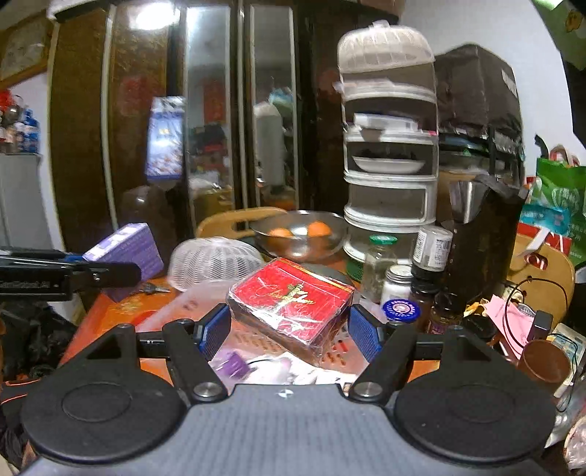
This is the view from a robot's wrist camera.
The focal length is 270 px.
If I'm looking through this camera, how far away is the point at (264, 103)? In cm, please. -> ~117.0 centimeters
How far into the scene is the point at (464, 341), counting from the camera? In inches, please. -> ~2.9 inches
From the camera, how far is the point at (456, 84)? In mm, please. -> ~762 millimeters
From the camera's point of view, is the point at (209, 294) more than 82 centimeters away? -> no
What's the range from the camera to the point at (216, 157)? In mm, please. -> ~1184 millimeters
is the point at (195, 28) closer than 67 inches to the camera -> yes
